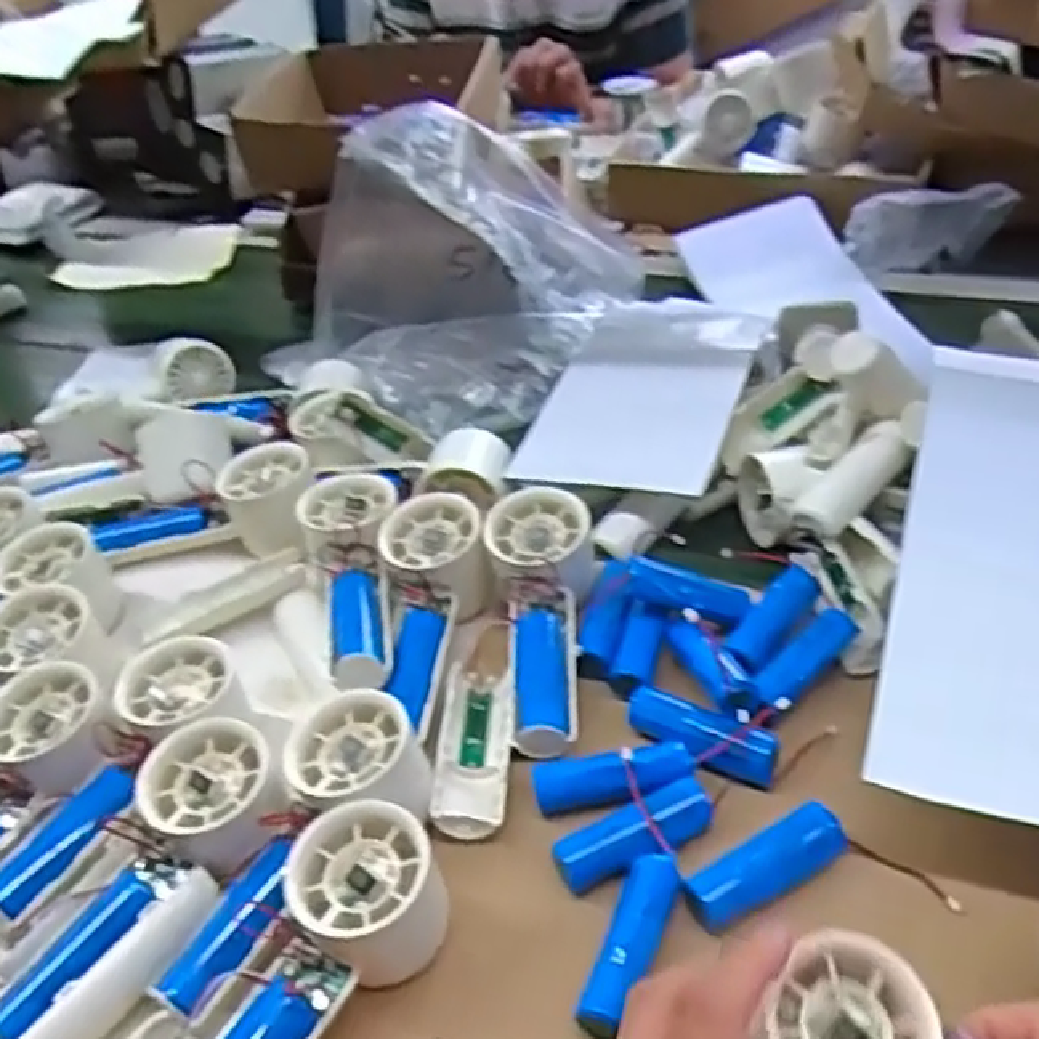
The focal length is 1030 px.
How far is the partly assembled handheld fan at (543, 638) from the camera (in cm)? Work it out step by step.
Opposite edges: (534, 487), (560, 756)
Actual size ~ 14.4 cm
Apparent size = sqrt((560 - 534)**2 + (756 - 487)**2) = 270 px
Distance from the camera = focal length * actual size / apparent size = 1030 * 14.4 / 270 = 54.9 cm
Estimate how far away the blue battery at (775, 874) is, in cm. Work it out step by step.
Opposite edges: (693, 913), (839, 821)
Actual size ~ 7.3 cm
Apparent size = sqrt((839 - 693)**2 + (913 - 821)**2) = 173 px
Distance from the camera = focal length * actual size / apparent size = 1030 * 7.3 / 173 = 43.5 cm
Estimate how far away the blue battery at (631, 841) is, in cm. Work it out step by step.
Opposite edges: (558, 871), (710, 798)
Actual size ~ 7.3 cm
Apparent size = sqrt((710 - 558)**2 + (871 - 798)**2) = 169 px
Distance from the camera = focal length * actual size / apparent size = 1030 * 7.3 / 169 = 44.5 cm
